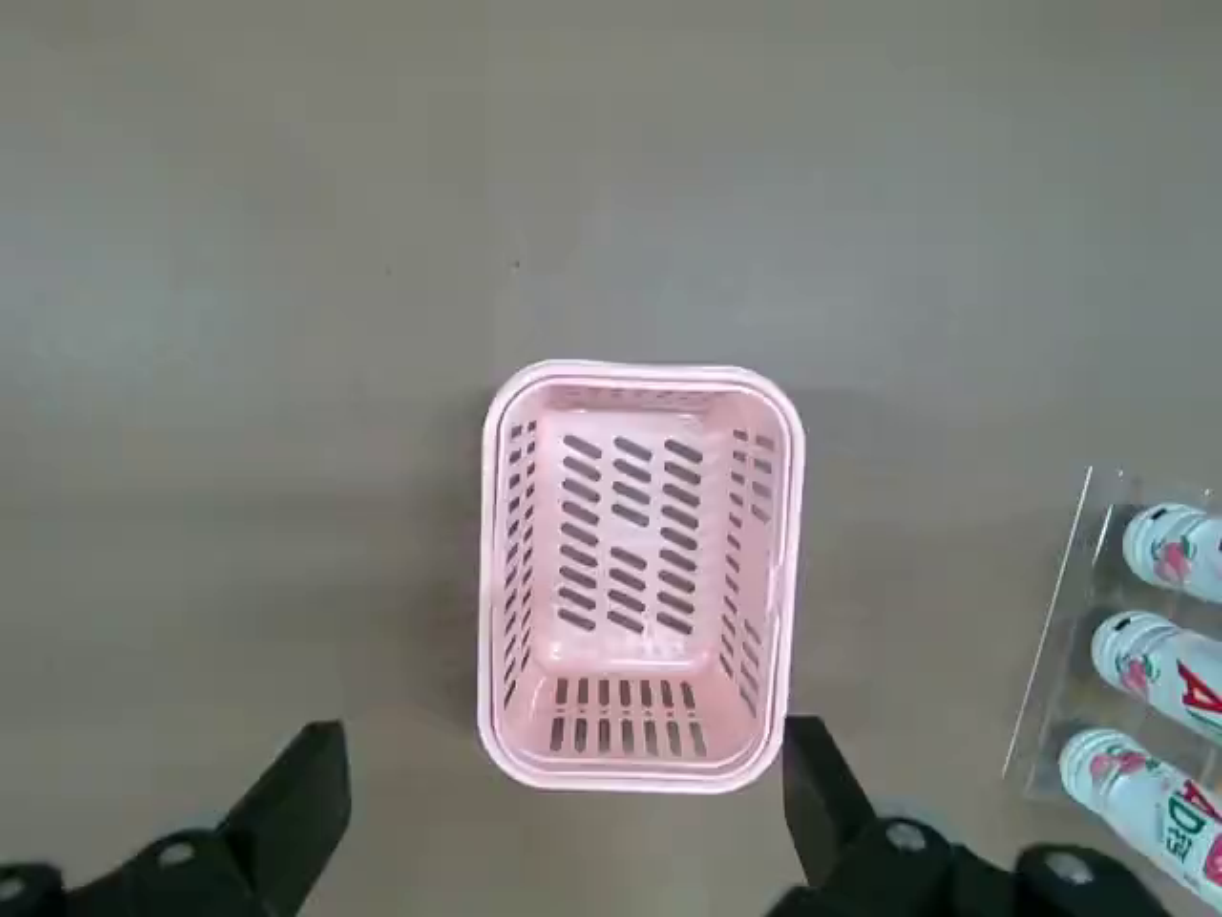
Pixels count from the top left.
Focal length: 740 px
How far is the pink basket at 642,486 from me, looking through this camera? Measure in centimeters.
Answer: About 61.2 centimeters
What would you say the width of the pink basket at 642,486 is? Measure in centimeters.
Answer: About 19.7 centimeters
